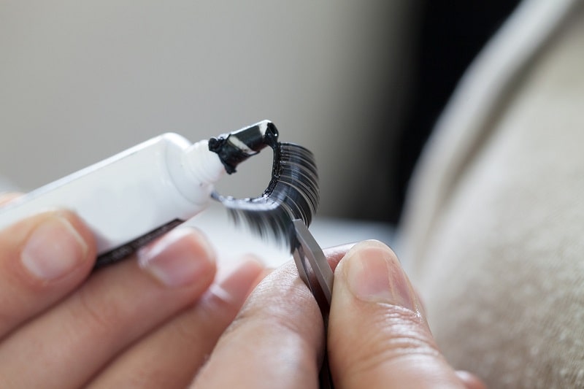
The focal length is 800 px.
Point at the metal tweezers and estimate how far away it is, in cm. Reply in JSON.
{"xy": [315, 282], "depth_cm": 17.6}
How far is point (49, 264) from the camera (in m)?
0.195
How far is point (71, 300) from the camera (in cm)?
20.7
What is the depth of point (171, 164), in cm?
18.6
